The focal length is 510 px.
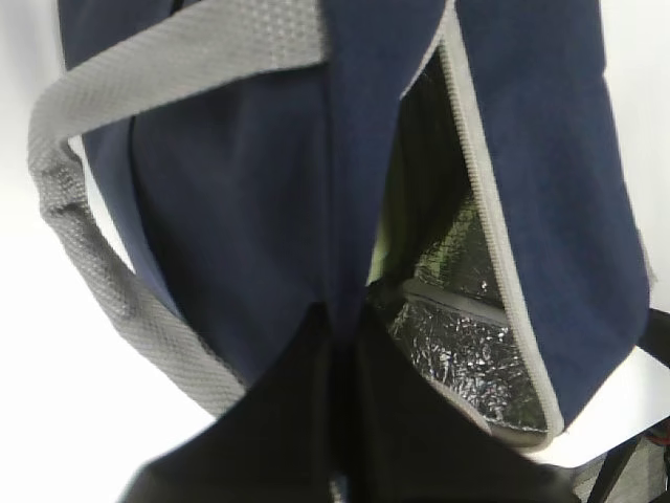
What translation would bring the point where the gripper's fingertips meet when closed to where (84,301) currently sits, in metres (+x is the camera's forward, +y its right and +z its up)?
(0.168, -0.142, -0.002)

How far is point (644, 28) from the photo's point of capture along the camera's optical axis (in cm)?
41.2

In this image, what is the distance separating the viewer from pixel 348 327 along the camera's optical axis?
0.339 ft

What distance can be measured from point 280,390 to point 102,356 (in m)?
0.251

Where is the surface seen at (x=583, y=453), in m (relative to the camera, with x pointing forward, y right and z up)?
(0.453, 0.216, -0.190)

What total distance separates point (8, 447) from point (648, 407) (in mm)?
509

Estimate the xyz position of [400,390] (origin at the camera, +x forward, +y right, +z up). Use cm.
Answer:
(8.2, 1.0, -2.5)

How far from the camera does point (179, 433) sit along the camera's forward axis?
0.318 meters

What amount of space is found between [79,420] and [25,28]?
0.692 ft

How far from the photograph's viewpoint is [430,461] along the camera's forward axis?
0.200 ft

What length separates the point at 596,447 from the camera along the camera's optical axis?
45.8 cm

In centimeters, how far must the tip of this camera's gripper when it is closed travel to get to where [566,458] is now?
41.0

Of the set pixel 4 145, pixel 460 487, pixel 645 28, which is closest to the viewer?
pixel 460 487

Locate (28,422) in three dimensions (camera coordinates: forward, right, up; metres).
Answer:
(0.284, -0.168, -0.103)

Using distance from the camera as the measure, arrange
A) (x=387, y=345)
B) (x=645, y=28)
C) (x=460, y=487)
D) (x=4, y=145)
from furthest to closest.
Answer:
(x=645, y=28), (x=4, y=145), (x=387, y=345), (x=460, y=487)

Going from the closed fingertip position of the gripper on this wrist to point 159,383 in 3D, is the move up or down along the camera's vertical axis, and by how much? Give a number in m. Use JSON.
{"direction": "down", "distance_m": 0.054}

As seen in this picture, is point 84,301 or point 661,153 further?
point 661,153

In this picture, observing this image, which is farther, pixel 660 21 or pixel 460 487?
pixel 660 21

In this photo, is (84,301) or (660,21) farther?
(660,21)

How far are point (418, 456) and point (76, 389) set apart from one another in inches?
11.16

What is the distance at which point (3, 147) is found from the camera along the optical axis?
10.30 inches

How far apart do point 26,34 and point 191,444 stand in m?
0.269

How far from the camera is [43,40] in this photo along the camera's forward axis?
0.262 meters

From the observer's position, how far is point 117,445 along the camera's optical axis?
30.5cm

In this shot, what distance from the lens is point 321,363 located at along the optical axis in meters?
0.090

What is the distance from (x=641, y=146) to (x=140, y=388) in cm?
41.9

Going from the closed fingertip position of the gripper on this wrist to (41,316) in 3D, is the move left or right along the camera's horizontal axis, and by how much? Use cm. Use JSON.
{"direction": "left", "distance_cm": 16.1}
